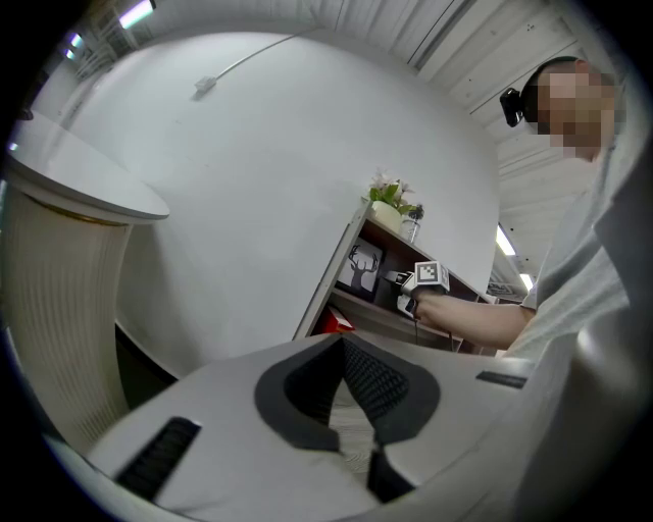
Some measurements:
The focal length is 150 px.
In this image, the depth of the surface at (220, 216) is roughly 17.2in.
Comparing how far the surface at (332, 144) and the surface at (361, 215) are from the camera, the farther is the surface at (332, 144).
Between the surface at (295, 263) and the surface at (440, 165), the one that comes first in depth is the surface at (295, 263).
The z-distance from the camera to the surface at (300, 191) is 19.4in.
